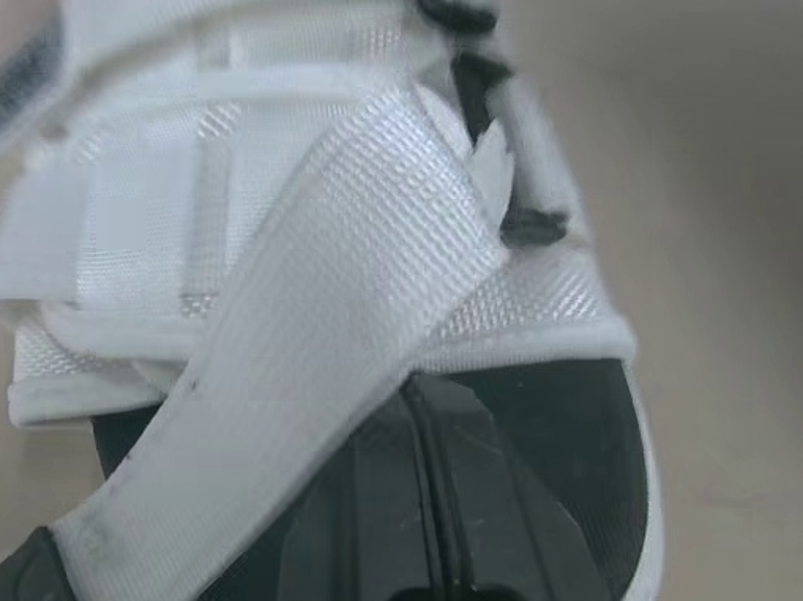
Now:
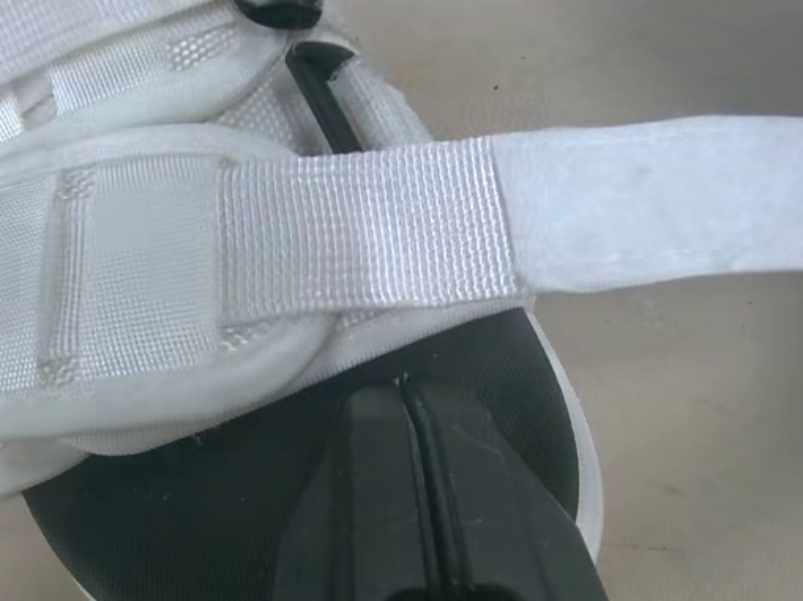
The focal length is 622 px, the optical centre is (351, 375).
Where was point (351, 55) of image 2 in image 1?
moved
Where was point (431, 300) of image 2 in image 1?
moved
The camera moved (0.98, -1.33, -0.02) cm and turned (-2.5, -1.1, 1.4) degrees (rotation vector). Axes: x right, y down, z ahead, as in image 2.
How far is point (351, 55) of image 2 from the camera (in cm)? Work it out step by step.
Match in image 1: it moved, so can't triangulate
Depth by eye: about 10.4 cm
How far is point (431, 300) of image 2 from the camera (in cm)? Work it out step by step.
Match in image 1: it moved, so can't triangulate
Depth by eye: about 8.4 cm
